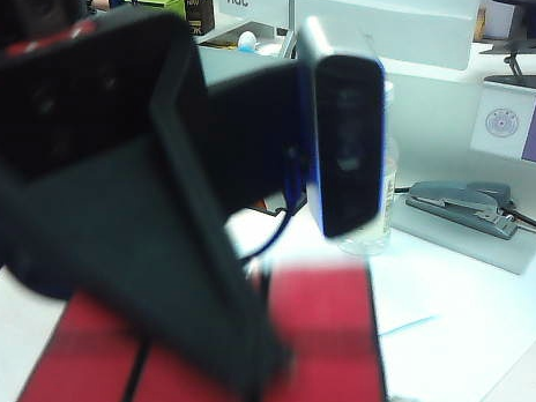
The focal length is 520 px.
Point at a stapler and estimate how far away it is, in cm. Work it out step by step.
Location: (474, 205)
Edges: (458, 222), (472, 182)
Apparent span = sqrt((472 - 458)^2 + (222 - 182)^2) = 42 px
True span ≈ 5.2 cm
Distance = focal length * true span / apparent span = 520 * 5.2 / 42 = 64.4 cm
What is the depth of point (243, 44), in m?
1.16
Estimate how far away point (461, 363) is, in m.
0.50
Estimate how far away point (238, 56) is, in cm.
80.3
